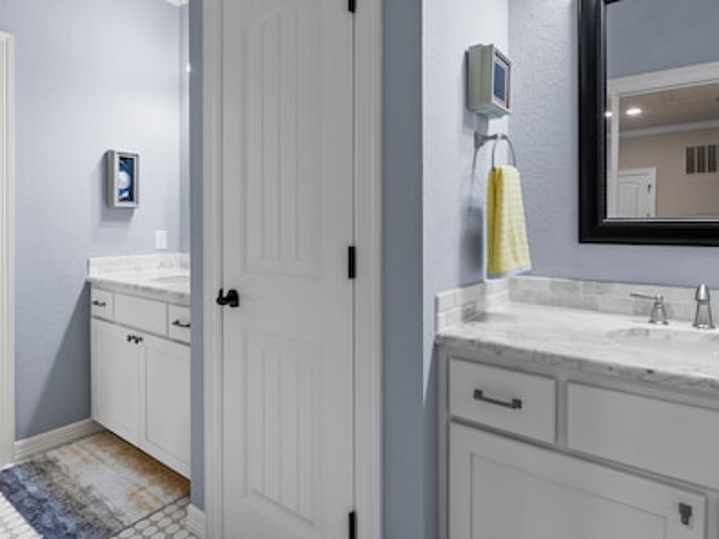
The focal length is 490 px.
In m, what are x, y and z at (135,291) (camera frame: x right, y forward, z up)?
(-1.07, 2.35, -0.09)

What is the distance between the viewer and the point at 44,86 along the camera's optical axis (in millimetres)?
2428

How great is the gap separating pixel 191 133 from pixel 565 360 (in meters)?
1.54

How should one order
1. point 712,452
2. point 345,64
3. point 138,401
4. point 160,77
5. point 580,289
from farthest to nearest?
point 160,77
point 138,401
point 580,289
point 345,64
point 712,452

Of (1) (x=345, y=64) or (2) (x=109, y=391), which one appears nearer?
(1) (x=345, y=64)

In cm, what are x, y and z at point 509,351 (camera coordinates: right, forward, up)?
(35, 116, -19)

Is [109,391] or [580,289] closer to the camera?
[580,289]

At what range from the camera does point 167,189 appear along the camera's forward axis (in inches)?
120

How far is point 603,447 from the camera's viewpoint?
1.07 m

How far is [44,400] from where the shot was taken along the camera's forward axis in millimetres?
2579

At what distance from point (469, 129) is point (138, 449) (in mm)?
2276

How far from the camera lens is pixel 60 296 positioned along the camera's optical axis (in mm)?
2586

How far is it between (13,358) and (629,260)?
2.74 meters

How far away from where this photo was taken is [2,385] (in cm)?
241

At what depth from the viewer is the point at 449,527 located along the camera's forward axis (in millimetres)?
1336

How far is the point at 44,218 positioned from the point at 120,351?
79cm

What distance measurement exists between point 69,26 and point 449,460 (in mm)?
2802

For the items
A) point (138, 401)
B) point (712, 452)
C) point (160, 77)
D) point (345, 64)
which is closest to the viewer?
point (712, 452)

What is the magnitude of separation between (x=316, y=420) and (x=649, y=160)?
1.30 m

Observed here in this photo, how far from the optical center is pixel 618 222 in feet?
5.06

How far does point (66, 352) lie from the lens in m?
2.65

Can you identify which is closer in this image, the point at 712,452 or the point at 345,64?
the point at 712,452

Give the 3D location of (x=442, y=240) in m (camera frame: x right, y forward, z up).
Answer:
(0.22, 1.32, 0.08)
